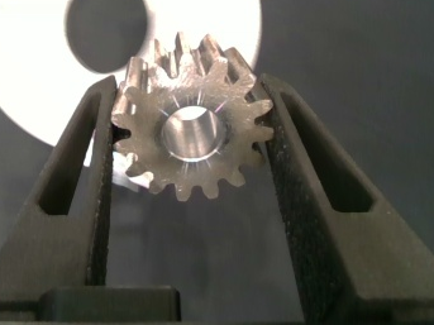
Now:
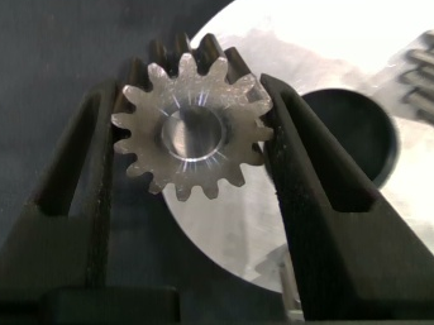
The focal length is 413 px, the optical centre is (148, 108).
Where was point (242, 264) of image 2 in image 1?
hidden
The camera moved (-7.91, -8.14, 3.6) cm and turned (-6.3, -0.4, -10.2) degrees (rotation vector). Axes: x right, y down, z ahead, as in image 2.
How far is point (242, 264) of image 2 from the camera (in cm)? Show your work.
Match in image 1: hidden, so can't triangulate
Estimated depth ≈ 17.8 cm
